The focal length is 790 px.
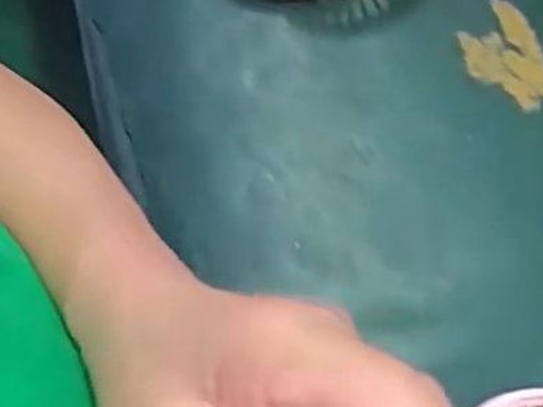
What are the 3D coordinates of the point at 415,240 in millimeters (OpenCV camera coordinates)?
(65, 16, 353)

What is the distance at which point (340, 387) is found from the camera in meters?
0.194

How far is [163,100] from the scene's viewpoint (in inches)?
15.67

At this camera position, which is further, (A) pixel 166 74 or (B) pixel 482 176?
(A) pixel 166 74

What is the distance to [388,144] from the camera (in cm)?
37.8

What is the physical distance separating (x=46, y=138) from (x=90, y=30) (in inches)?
4.10

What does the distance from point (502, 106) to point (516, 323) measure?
0.117m

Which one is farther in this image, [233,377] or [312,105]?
[312,105]

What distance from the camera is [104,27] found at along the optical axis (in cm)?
42.9

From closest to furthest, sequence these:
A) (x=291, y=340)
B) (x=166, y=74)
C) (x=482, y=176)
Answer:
1. (x=291, y=340)
2. (x=482, y=176)
3. (x=166, y=74)

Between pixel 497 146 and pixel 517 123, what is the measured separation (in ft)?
0.059

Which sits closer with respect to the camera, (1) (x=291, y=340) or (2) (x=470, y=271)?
(1) (x=291, y=340)

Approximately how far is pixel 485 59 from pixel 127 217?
0.675 feet

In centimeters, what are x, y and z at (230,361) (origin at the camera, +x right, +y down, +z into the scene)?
(-1.0, 4.0, 20.7)

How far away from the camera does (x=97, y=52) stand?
0.418 m

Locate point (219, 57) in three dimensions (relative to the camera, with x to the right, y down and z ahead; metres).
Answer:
(-0.026, -0.075, 0.409)

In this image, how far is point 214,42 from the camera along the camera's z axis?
413 mm

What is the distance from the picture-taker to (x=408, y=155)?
0.373m

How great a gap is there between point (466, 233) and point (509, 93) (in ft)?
0.276

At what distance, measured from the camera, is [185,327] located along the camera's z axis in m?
0.218

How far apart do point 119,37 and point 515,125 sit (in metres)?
0.210

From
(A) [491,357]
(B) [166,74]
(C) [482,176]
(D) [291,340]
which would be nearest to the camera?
(D) [291,340]

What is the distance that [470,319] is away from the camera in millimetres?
329
